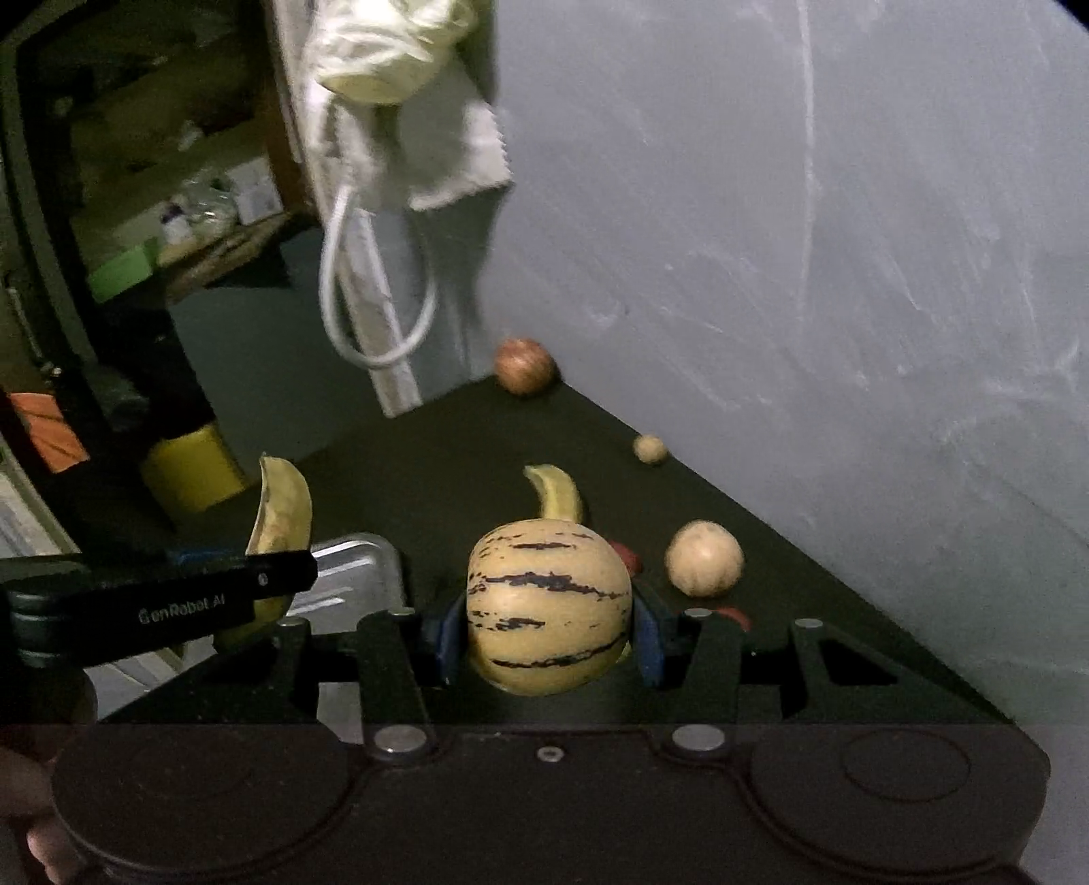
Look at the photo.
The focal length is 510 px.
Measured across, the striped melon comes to 4cm.
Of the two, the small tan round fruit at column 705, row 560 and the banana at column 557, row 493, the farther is the banana.
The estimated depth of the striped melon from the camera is 12cm.
